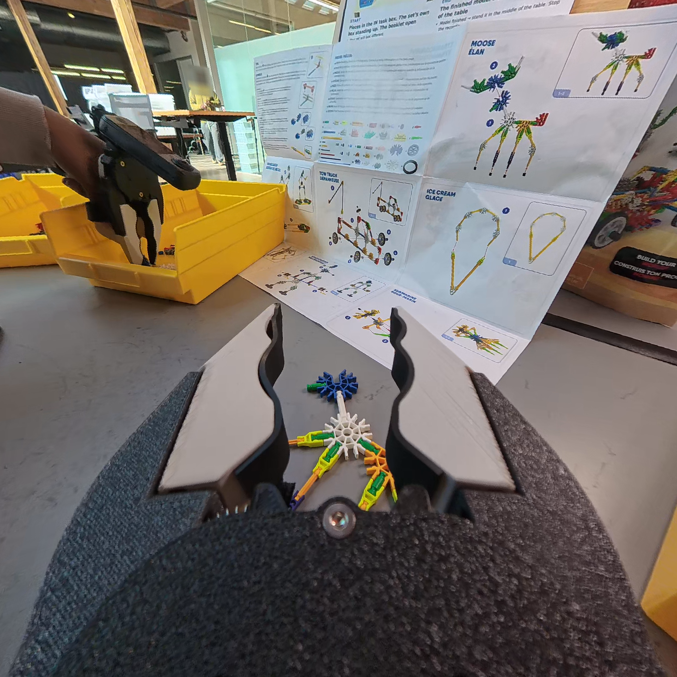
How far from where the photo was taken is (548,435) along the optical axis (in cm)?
22.1

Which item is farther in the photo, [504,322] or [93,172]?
[93,172]

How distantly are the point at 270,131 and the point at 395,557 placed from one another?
628 millimetres

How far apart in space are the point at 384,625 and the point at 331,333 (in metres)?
0.29

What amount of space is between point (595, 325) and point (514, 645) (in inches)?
16.30

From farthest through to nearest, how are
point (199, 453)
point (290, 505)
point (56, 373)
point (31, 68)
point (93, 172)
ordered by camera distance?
point (31, 68) → point (93, 172) → point (56, 373) → point (290, 505) → point (199, 453)

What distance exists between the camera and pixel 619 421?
23.1 centimetres

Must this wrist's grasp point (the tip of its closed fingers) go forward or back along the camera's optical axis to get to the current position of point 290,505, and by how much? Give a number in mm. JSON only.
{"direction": "forward", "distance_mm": 26}

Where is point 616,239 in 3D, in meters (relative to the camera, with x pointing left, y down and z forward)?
(-0.329, -0.117, 0.336)

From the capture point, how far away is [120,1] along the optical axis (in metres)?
3.64

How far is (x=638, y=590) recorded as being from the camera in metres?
0.15

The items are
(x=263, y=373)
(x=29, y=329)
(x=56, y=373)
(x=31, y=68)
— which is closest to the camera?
(x=263, y=373)

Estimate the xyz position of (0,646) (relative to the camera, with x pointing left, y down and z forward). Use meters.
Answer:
(0.158, 0.144, 0.133)

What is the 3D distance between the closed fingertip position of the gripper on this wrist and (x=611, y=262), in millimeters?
393

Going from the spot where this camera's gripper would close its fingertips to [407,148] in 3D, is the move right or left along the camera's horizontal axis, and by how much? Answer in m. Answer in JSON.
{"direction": "right", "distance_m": 0.086}

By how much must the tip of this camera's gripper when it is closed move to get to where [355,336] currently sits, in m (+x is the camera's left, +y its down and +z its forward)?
(-0.020, 0.012, 0.171)

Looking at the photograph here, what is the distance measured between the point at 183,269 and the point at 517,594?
1.251 ft

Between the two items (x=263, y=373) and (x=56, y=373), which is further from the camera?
(x=56, y=373)

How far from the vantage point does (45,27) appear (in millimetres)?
4868

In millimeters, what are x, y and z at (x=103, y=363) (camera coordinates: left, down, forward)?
(239, 26, 288)

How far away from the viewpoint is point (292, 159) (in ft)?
1.61

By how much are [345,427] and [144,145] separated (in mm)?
406

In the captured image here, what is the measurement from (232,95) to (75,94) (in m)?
2.81

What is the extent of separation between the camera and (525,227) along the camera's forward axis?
305 millimetres

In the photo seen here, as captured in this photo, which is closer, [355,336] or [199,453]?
[199,453]

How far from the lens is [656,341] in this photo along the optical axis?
12.33 inches

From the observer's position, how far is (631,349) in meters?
0.30
